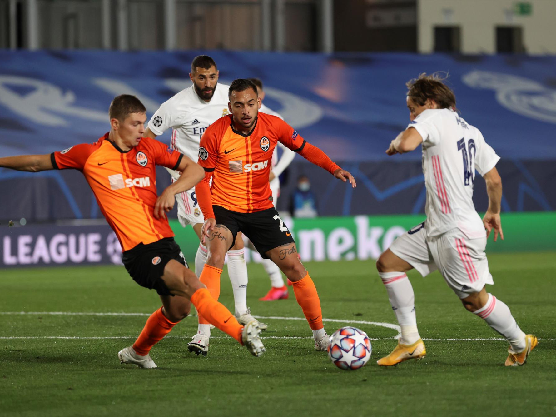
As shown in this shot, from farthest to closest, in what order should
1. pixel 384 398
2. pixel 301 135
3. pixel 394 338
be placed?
pixel 301 135 → pixel 394 338 → pixel 384 398

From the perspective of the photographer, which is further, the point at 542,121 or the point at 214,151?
the point at 542,121

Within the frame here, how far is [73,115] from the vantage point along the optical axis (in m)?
45.3

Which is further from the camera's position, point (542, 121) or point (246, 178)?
point (542, 121)

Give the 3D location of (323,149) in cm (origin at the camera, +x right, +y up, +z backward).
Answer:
(117, 154, -4642)

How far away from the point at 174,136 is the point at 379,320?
2.65 m

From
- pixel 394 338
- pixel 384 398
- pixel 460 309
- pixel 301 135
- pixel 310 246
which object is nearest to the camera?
pixel 384 398

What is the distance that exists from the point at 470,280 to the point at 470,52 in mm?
42767

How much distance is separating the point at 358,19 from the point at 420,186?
52.5 feet

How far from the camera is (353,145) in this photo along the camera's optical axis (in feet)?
156

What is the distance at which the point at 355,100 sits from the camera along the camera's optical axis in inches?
1947

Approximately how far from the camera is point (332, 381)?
35.4ft

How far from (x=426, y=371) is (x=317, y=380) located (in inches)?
33.0

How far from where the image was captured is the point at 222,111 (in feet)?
53.3

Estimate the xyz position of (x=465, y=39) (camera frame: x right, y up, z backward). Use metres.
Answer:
(5.90, 5.31, -56.42)

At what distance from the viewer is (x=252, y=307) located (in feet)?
66.4

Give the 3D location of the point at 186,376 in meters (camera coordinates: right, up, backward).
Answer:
(-0.58, -1.07, -11.38)

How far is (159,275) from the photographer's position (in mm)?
11042

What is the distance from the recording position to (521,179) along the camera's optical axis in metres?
42.6

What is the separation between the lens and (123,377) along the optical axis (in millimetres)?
11360

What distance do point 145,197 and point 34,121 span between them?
33803 millimetres

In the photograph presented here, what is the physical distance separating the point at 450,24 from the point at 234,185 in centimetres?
4293

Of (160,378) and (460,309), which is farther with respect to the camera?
(460,309)
